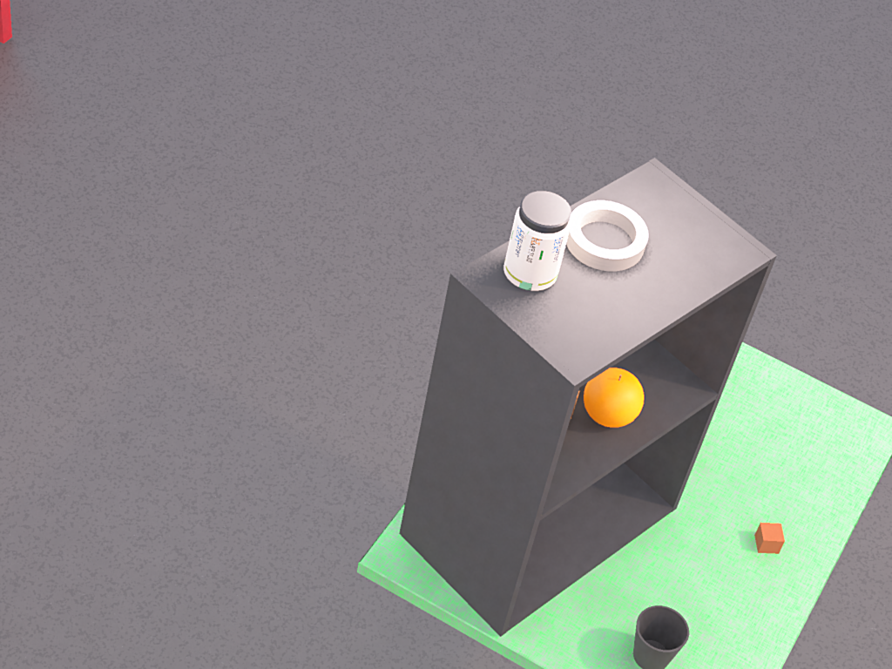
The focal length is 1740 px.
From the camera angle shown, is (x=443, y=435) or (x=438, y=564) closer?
(x=443, y=435)

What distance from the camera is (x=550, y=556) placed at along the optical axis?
2.65 m

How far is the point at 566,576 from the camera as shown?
263.2 cm

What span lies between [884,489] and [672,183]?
73.39 inches

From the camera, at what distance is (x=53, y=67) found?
4.60 m

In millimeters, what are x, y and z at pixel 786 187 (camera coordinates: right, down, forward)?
(912, -394, 4676)

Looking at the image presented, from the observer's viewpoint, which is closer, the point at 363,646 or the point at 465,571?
the point at 465,571

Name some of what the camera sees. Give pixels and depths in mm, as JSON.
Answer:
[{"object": "block", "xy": [769, 537], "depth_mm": 2703}]

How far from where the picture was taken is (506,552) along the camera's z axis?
7.991ft

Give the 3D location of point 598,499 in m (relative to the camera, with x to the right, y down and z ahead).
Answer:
(0.240, 0.259, 2.736)

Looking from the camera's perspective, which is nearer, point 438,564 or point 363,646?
point 438,564

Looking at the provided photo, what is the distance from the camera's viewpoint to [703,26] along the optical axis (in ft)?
16.72

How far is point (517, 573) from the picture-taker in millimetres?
2438

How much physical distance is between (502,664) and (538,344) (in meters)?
1.57

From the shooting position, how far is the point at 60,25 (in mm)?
4718

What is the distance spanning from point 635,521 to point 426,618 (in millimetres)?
1020

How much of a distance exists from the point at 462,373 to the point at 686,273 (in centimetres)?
32.2

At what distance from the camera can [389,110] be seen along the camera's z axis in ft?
15.32
